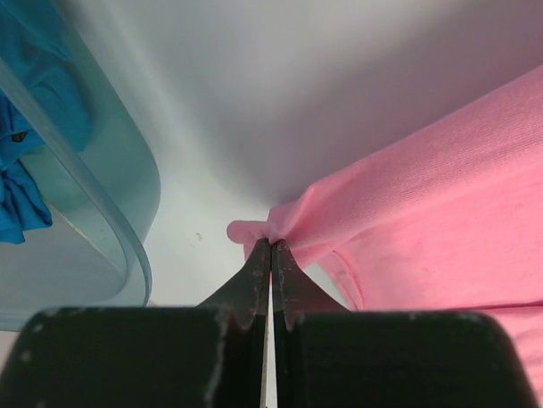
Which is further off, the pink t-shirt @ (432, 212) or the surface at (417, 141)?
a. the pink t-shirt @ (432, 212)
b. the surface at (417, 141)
a
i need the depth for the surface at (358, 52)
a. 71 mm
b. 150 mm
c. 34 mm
b
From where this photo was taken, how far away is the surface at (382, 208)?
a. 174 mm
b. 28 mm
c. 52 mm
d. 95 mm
a
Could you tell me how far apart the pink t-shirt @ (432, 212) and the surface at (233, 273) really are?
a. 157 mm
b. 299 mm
a
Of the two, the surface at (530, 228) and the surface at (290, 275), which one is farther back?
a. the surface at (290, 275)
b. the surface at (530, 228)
b
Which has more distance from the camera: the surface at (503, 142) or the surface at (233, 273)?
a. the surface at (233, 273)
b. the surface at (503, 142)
a
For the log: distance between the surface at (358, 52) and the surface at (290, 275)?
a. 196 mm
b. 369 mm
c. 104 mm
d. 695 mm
c
